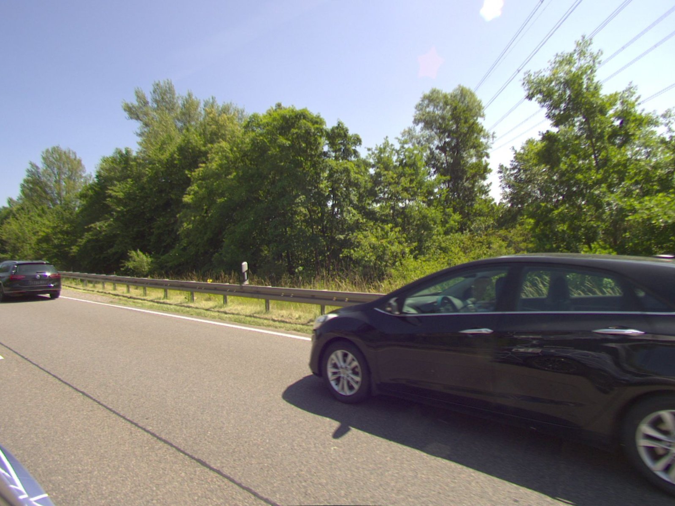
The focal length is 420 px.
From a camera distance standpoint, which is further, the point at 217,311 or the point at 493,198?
the point at 493,198

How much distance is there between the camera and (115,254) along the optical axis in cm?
3250

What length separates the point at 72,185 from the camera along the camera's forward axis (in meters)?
68.1

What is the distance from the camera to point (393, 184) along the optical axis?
66.6 ft

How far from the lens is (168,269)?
2778 centimetres

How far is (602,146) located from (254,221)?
14579 millimetres

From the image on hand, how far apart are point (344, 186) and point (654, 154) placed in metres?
12.9

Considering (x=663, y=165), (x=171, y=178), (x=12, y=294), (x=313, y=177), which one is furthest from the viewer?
(x=171, y=178)

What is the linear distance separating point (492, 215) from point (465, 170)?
4820mm

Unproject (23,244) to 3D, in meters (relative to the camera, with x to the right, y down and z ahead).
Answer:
(-43.25, -1.19, 58.18)

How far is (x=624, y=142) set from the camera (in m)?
12.2

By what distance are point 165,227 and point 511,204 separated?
2327 cm

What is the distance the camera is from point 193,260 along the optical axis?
81.7ft

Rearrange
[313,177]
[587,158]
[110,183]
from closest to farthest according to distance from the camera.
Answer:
[587,158], [313,177], [110,183]

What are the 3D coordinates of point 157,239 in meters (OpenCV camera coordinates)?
(-13.02, -0.96, 30.45)

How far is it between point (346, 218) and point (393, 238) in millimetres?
2717

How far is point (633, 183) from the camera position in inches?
427

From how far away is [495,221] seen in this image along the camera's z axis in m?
22.1

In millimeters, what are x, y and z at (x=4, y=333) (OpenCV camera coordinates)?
(-6811, 1592, 8627)

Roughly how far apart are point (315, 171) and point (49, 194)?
233ft

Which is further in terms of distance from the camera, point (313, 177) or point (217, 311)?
point (313, 177)

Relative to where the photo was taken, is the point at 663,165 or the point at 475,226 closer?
the point at 663,165

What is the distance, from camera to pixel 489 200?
25178mm
